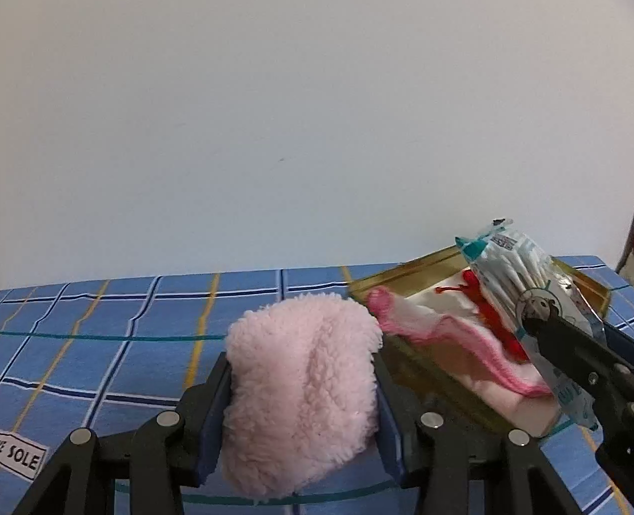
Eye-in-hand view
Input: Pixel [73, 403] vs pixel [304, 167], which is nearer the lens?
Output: pixel [73, 403]
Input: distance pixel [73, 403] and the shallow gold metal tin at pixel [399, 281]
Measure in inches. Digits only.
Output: 12
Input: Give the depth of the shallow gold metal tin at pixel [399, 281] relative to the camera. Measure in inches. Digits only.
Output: 11
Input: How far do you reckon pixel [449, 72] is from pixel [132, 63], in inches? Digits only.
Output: 14
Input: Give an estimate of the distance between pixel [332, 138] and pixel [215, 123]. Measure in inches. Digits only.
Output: 5
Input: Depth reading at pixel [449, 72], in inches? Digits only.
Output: 12
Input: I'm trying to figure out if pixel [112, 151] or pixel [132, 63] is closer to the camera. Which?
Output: pixel [132, 63]
